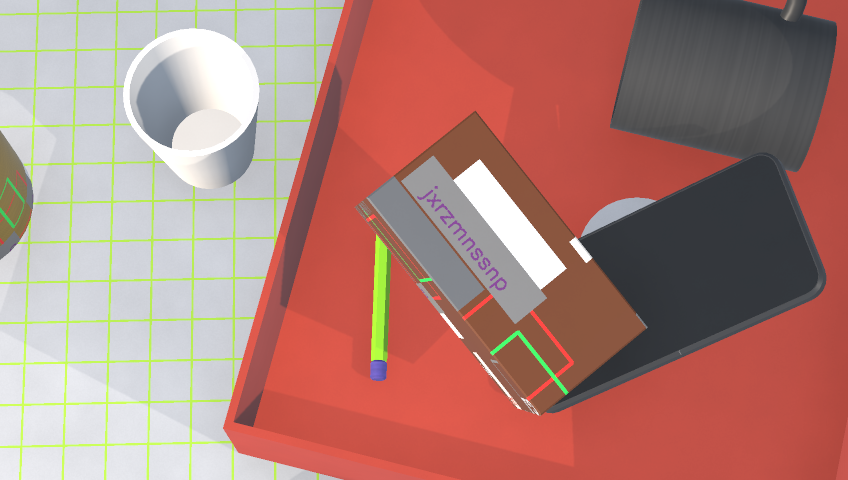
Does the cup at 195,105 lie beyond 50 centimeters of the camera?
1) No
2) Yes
2)
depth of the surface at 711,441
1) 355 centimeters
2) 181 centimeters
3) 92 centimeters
3)
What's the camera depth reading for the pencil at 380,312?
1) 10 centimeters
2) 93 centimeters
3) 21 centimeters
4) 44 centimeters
2)
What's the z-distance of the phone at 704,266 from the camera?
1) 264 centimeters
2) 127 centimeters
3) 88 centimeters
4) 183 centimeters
3)
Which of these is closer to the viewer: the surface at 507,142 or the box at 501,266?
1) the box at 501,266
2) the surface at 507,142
1)
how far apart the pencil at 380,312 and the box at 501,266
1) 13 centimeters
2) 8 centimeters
1)
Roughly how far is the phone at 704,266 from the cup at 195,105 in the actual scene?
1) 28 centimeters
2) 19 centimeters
1)
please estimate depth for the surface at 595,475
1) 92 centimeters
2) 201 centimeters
1)
